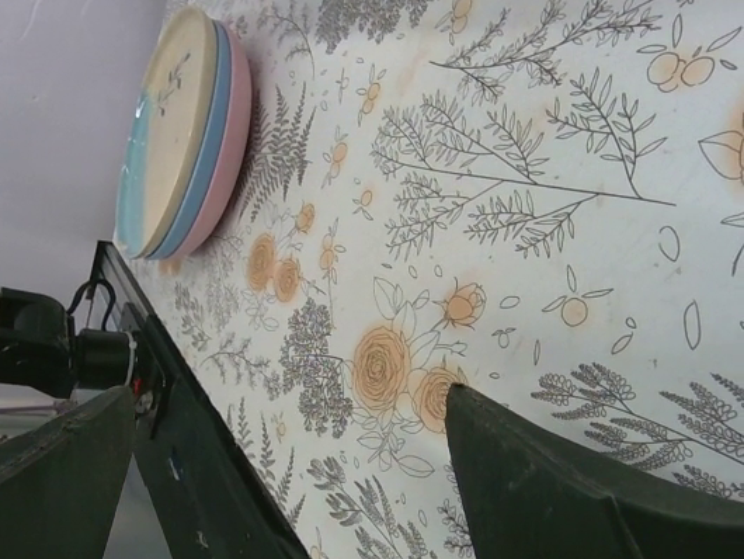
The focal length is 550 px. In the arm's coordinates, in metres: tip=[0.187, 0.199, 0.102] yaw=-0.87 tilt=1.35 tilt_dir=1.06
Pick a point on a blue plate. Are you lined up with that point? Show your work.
Blue plate: pixel (202, 173)
Spot straight below the gripper: (507, 419)
Error right in the picture ≈ -0.193 m
Error up in the picture ≈ 0.187 m
Picture right, in the arm's axes = (cos(yaw), sin(yaw)) = (cos(-0.87), sin(-0.87)) = (0.645, -0.764)
Picture up, in the arm's axes = (-sin(yaw), cos(yaw)) = (0.764, 0.645)
Move = error right * picture right + error up * picture up = -0.193 * (0.645, -0.764) + 0.187 * (0.764, 0.645) = (0.018, 0.268) m
Target = tip + move = (0.187, 0.199) + (0.018, 0.268) = (0.205, 0.467) m
Length of the move = sqrt(0.018^2 + 0.268^2) = 0.269 m
Lined up (within 0.02 m)? 0.269 >= 0.02, so no
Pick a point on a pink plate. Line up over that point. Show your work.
Pink plate: pixel (230, 155)
Spot straight below the gripper: (507, 419)
Error right in the picture ≈ -0.188 m
Error up in the picture ≈ 0.204 m
Picture right, in the arm's axes = (cos(yaw), sin(yaw)) = (cos(-0.87), sin(-0.87)) = (0.645, -0.764)
Picture up, in the arm's axes = (-sin(yaw), cos(yaw)) = (0.764, 0.645)
Move = error right * picture right + error up * picture up = -0.188 * (0.645, -0.764) + 0.204 * (0.764, 0.645) = (0.035, 0.275) m
Target = tip + move = (0.187, 0.199) + (0.035, 0.275) = (0.222, 0.474) m
Length of the move = sqrt(0.035^2 + 0.275^2) = 0.277 m
Lined up to begin with (within 0.02 m)? 0.277 >= 0.02, so no
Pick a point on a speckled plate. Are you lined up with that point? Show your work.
Speckled plate: pixel (177, 84)
Spot straight below the gripper: (507, 419)
Error right in the picture ≈ -0.237 m
Error up in the picture ≈ 0.288 m
Picture right, in the arm's axes = (cos(yaw), sin(yaw)) = (cos(-0.87), sin(-0.87)) = (0.645, -0.764)
Picture up, in the arm's axes = (-sin(yaw), cos(yaw)) = (0.764, 0.645)
Move = error right * picture right + error up * picture up = -0.237 * (0.645, -0.764) + 0.288 * (0.764, 0.645) = (0.067, 0.367) m
Target = tip + move = (0.187, 0.199) + (0.067, 0.367) = (0.254, 0.566) m
Length of the move = sqrt(0.067^2 + 0.367^2) = 0.373 m
Lined up (within 0.02 m)? 0.373 >= 0.02, so no
